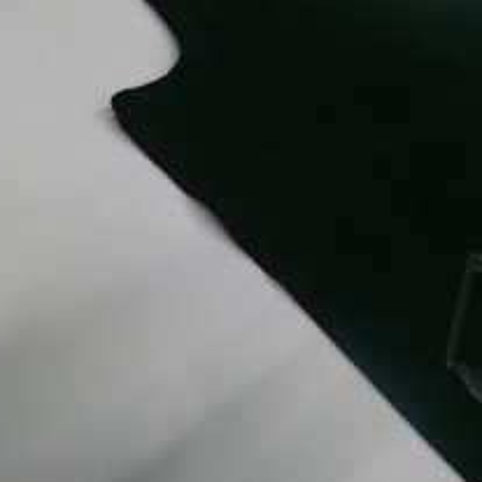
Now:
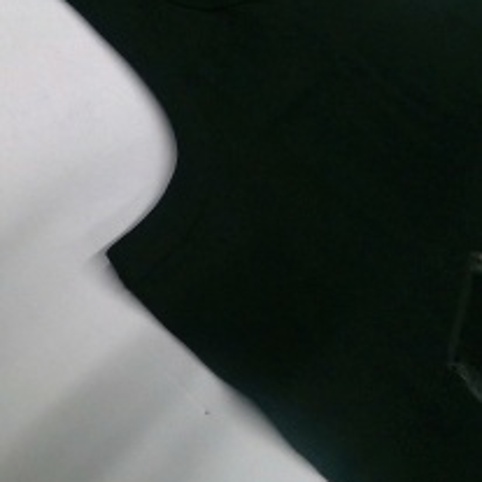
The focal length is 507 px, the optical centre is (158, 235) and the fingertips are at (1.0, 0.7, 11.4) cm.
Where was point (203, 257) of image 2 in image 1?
[188, 115]
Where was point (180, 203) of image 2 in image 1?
[177, 83]
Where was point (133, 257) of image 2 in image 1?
[131, 103]
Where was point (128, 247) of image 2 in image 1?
[128, 96]
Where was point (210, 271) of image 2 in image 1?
[192, 125]
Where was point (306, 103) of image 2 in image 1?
[291, 43]
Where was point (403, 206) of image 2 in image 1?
[362, 111]
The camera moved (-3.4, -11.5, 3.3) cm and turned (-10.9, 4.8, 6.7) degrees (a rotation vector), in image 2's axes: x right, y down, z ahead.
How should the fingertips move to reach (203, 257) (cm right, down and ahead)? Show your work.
Match in image 1: (188, 115)
Lens distortion: small
Without the rotation = (188, 115) rotated by (10.9, -4.8, -6.7) degrees = (125, 7)
Disparity in y = 7 - 257 = -250 px
Pixels from centre = 7 - 235 = -228 px
Depth = (focal length * move down - pixels from centre * move ahead) / disparity = (507 * (-11.5) - (-228) * 3.3) / (-250) = (-5830.5 - (-752.4)) / (-250) = -5078.1 / (-250) = 20.3 cm
Right of the camera = (x - centre x) * depth / focal length = (203 - 158) * 20.3 / 507 = 1.8 cm
Down from the camera = (y - centre y) * depth / focal length = (257 - 235) * 20.3 / 507 = 0.9 cm
Offset = (right, down, depth) - fingertips = (1.8, 0.9, 20.3) - (1.0, 0.7, 11.4) = (0.8, 0.2, 8.9) cm
Between the fingers? no
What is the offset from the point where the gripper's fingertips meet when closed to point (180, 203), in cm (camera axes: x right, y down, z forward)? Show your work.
Match in image 1: (177, 83)
Lens distortion: small
Without the rotation = (177, 83) rotated by (10.9, -4.8, -6.7) degrees = (109, -29)
Disparity in y = -29 - 203 = -232 px
Pixels from centre = -29 - 235 = -264 px
Depth = (focal length * move down - pixels from centre * move ahead) / disparity = (507 * (-11.5) - (-264) * 3.3) / (-232) = (-5830.5 - (-871.2)) / (-232) = -4959.3 / (-232) = 21.4 cm
Right of the camera = (x - centre x) * depth / focal length = (180 - 158) * 21.4 / 507 = 0.9 cm
Down from the camera = (y - centre y) * depth / focal length = (203 - 235) * 21.4 / 507 = -1.4 cm
Offset = (right, down, depth) - fingertips = (0.9, -1.4, 21.4) - (1.0, 0.7, 11.4) = (-0.1, -2.1, 10.0) cm
Between the fingers? no
